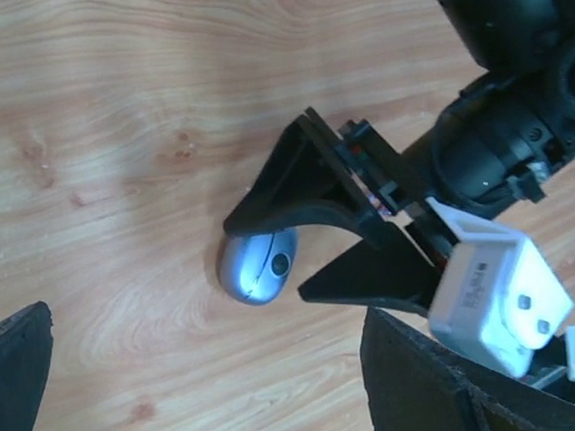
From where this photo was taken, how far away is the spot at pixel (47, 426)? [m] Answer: I'd say 0.309 m.
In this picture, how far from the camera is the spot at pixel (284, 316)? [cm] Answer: The depth is 40.6 cm.
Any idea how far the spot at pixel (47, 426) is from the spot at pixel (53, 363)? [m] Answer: Straight line: 0.039 m.
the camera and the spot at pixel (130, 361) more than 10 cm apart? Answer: Yes
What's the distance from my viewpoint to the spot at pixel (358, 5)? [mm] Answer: The spot at pixel (358, 5) sits about 425 mm away.
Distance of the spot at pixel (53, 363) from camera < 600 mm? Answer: Yes
